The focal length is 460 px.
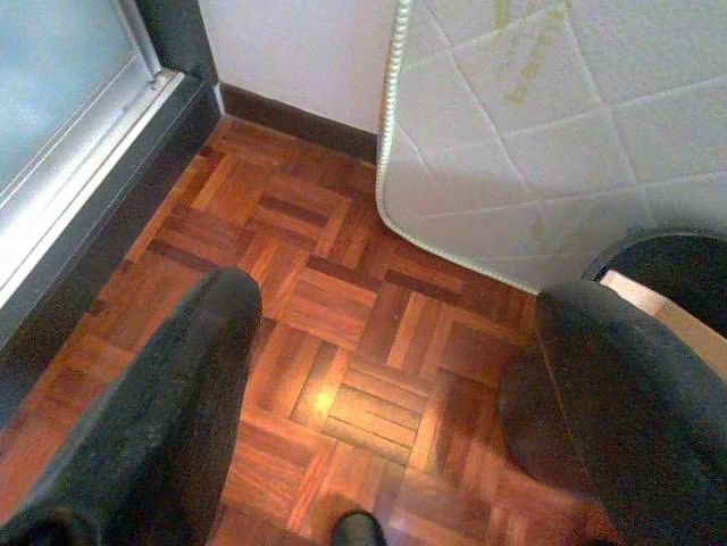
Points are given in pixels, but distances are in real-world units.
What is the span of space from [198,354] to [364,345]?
2.091 ft

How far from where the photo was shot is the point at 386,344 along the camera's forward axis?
701 mm

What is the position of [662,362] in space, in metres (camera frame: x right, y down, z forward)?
(0.043, 0.013, 0.066)

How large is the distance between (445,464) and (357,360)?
190mm

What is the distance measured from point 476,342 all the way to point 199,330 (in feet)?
2.206

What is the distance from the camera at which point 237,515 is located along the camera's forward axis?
0.589 m

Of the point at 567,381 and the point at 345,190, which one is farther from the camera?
the point at 345,190

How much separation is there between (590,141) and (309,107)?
1.567 ft

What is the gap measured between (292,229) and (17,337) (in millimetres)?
403

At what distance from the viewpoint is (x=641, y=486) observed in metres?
0.067

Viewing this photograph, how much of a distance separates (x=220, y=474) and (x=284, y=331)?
2.061 feet

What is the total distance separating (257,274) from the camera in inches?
28.91

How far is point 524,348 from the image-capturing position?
0.711 metres

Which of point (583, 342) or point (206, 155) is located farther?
point (206, 155)

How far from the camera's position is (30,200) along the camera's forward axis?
0.609 m

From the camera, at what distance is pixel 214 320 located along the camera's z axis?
77 mm

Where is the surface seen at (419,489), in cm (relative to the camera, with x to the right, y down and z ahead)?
(6.9, 29.3, 62.0)

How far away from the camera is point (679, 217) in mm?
493

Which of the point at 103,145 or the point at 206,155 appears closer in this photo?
the point at 103,145

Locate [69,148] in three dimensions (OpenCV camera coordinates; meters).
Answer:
(-0.423, -0.175, 0.648)

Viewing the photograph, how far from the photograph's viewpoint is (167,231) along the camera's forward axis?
0.756m

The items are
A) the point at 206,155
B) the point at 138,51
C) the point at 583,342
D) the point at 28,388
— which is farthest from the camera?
the point at 206,155

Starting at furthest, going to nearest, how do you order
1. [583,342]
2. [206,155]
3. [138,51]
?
[206,155], [138,51], [583,342]
